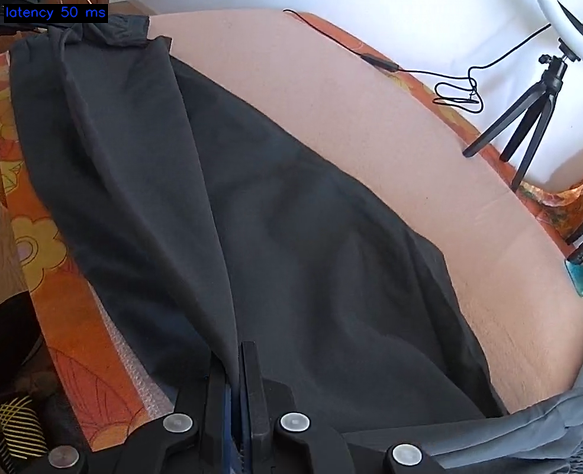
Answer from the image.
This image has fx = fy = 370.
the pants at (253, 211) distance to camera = 11.1 inches
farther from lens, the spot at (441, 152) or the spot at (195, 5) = The spot at (195, 5)
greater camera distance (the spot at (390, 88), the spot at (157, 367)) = The spot at (390, 88)
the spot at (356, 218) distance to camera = 11.9 inches
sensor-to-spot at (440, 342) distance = 9.9 inches
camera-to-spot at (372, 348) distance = 9.2 inches
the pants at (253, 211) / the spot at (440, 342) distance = 7.0 inches
